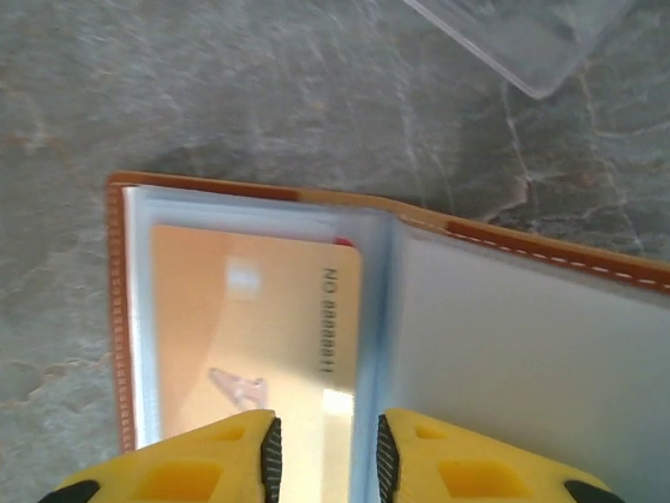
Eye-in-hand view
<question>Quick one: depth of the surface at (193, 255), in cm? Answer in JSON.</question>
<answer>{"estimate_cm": 11.1}</answer>
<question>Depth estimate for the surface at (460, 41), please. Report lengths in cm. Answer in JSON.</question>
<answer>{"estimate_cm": 9.7}</answer>
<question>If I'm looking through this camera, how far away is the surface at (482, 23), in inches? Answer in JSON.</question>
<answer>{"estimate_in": 3.7}</answer>
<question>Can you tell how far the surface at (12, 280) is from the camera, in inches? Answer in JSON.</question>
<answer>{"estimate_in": 6.4}</answer>
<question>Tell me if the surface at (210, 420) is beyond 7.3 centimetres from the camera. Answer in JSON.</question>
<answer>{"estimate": true}</answer>
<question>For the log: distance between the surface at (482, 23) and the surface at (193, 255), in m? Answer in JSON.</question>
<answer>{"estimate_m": 0.080}</answer>
